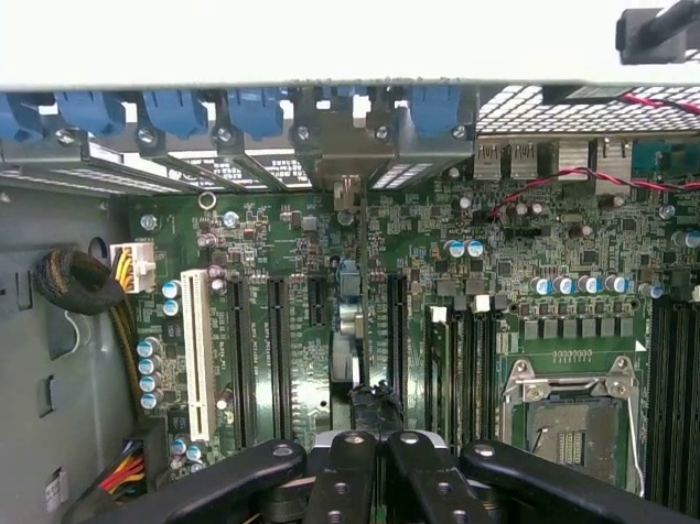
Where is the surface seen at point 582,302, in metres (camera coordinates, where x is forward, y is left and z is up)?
(0.230, -0.124, -0.022)

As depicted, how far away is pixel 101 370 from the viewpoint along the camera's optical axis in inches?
8.02

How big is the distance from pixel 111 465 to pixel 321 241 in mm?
142

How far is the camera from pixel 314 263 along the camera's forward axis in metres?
0.22

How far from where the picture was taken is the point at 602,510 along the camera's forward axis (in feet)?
0.25

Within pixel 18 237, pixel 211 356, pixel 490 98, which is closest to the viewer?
pixel 490 98

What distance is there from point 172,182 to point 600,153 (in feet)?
0.62

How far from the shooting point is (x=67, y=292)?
0.524 feet

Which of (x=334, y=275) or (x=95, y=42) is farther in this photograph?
(x=334, y=275)

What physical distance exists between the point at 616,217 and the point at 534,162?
0.06 metres

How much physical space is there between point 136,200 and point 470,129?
0.17 metres

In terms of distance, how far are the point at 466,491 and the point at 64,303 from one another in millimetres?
153

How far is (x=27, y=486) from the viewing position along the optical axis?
0.507 ft

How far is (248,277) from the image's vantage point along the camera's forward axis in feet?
0.73

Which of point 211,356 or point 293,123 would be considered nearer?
point 293,123

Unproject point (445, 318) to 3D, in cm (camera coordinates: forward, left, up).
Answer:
(21.3, -4.7, -2.8)

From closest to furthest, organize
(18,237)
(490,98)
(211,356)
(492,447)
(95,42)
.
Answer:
(95,42), (492,447), (490,98), (18,237), (211,356)

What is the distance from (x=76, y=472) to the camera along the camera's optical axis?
0.18 m

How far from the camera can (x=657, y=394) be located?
23.4cm

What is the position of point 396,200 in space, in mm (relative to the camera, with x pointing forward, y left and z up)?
(223, -24, 31)

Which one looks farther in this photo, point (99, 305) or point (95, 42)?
point (99, 305)

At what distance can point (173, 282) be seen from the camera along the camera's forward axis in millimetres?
216

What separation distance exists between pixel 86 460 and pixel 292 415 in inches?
3.76
